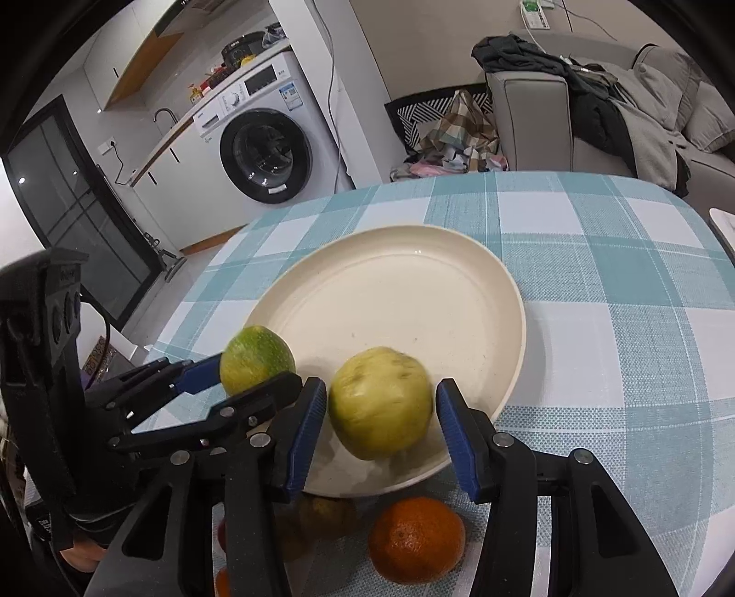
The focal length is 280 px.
Comparing the point at column 212, row 412 and the point at column 591, row 204, the more distant object is the point at column 591, row 204.
The point at column 354, row 393 is at a depth of 4.0 in.
The estimated depth of the point at column 619, row 281 from the camera is 5.8 in.
Of the point at column 466, row 454 and the point at column 332, row 311, the one farther from the camera is the point at column 332, row 311.
The point at column 308, row 277 sits 9.3 in from the camera.
